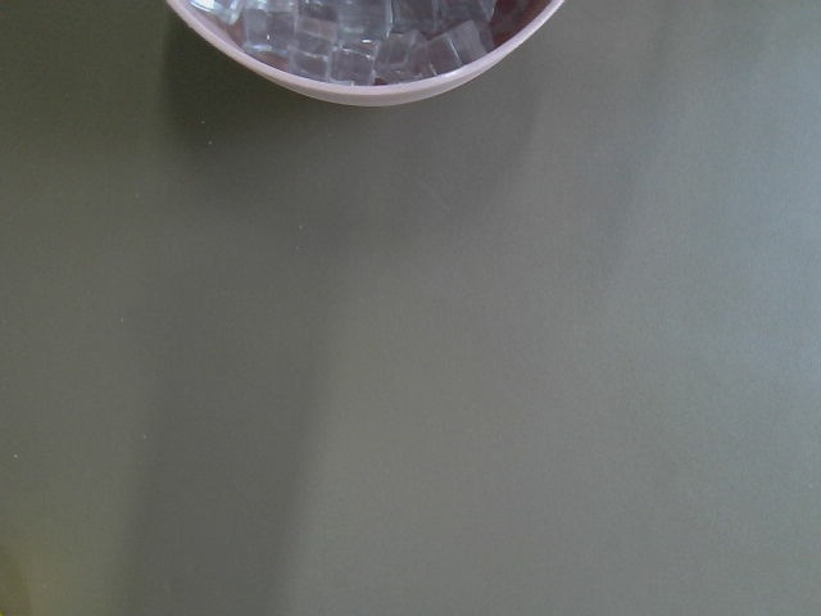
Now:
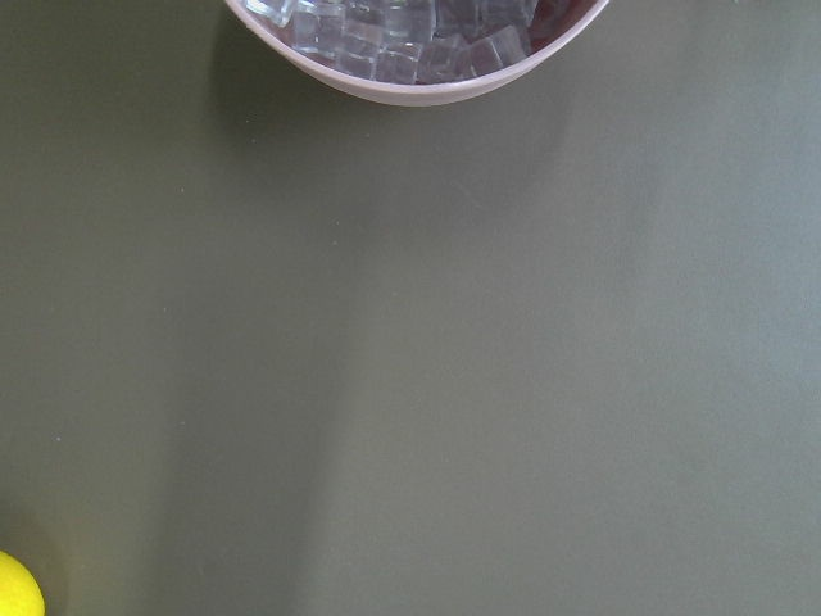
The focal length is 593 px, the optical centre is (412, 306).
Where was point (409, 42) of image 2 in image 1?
[366, 39]
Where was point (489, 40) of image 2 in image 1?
[447, 37]
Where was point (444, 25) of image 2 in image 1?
[402, 20]
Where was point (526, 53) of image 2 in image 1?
[487, 49]
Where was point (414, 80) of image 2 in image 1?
[373, 78]
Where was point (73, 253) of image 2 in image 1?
[23, 262]
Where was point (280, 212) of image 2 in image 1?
[239, 216]
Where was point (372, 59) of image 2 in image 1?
[327, 58]
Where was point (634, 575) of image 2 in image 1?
[609, 582]
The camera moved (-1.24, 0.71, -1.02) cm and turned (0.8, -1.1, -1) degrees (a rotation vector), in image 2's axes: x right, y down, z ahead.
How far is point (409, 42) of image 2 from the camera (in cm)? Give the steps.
Same point in image 1: (366, 39)
Lens distortion: small
With the camera's turn undone = (366, 39) rotated by (-0.8, 1.1, 1) degrees = (382, 49)
Shift in x = 382 - 409 = -27 px
Pixels from centre = 382 - 412 = -30 px
Depth = (focal length * move right - pixels from centre * move ahead) / shift = (593 * (-1.24) - (-30) * (-1.02)) / (-27) = (-735.32 - 30.6) / (-27) = -765.92 / (-27) = 28.4 cm
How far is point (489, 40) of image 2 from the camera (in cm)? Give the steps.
Same point in image 1: (447, 37)
Lens distortion: small
With the camera's turn undone = (447, 37) rotated by (-0.8, 1.1, 1) degrees = (463, 47)
Shift in x = 463 - 489 = -26 px
Pixels from centre = 463 - 412 = 51 px
Depth = (focal length * move right - pixels from centre * move ahead) / shift = (593 * (-1.24) - 51 * (-1.02)) / (-26) = (-735.32 - (-52.02)) / (-26) = -683.3 / (-26) = 26.3 cm
